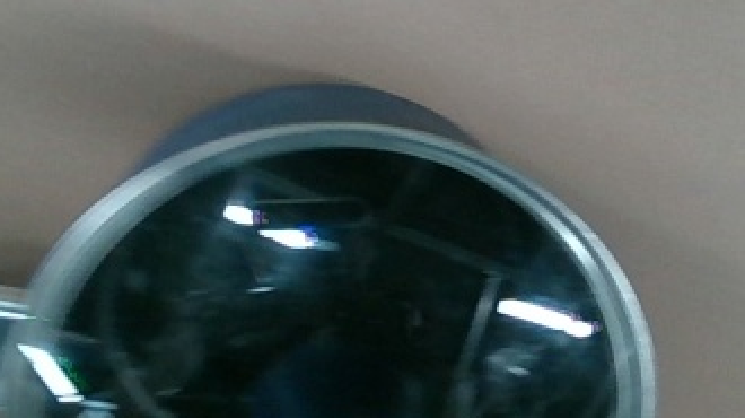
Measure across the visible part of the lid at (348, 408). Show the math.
Actual span ≈ 17.7 cm
Edges: (7, 408), (651, 408)
Span in the image = 651 − 7 = 644 px
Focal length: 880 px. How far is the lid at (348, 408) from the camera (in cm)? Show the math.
Distance from the camera = focal length × actual span / span in the image = 880 × 17.7 / 644 = 24.2 cm
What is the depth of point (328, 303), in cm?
23.0
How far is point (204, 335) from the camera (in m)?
0.233
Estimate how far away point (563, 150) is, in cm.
31.3
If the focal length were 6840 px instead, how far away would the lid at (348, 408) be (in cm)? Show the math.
Distance from the camera = focal length × actual span / span in the image = 6840 × 17.7 / 644 = 188.0 cm
